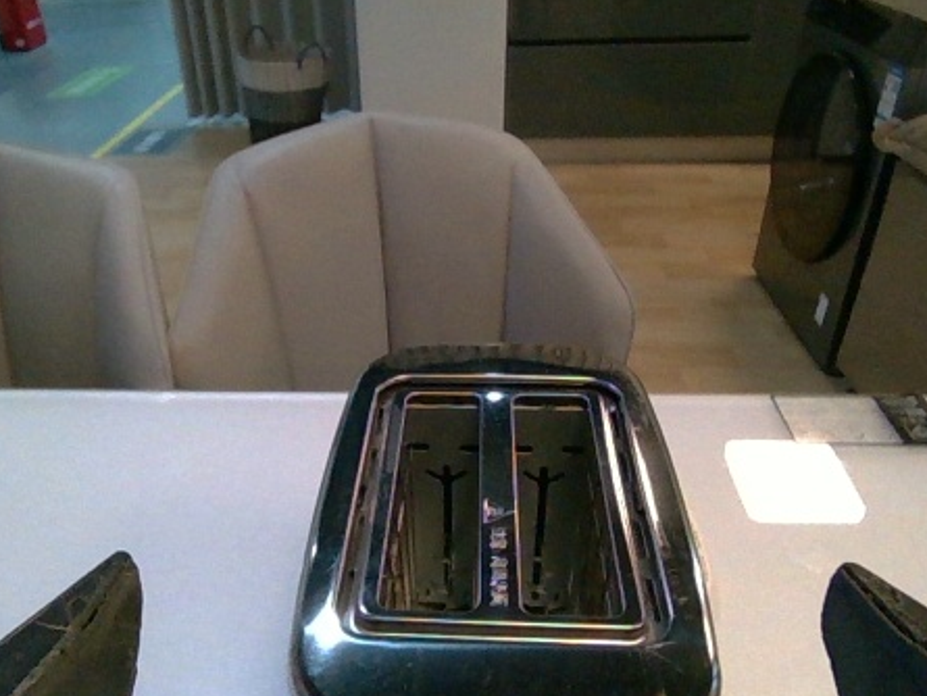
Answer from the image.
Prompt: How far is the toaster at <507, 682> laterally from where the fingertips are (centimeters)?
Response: right: 2.3 cm

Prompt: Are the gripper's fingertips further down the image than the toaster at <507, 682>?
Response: no

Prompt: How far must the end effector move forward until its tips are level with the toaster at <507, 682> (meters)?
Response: 0.115 m

